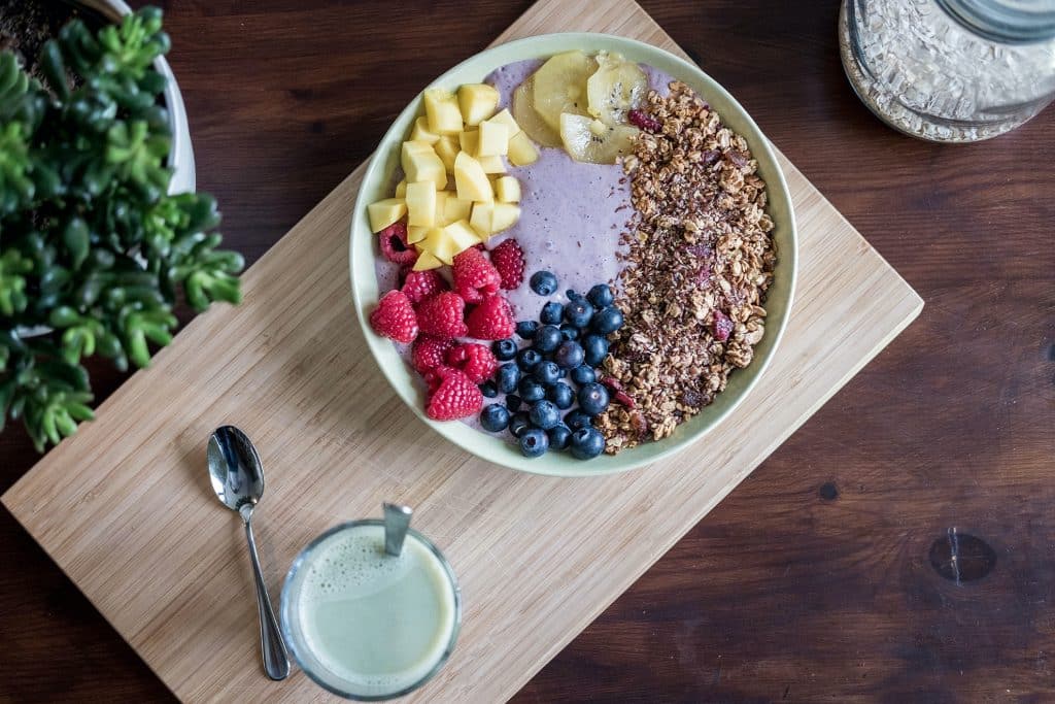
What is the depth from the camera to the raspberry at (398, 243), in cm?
79.0
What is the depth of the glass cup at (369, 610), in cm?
77.9
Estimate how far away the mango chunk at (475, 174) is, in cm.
78.3
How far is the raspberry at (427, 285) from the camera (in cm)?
78.6
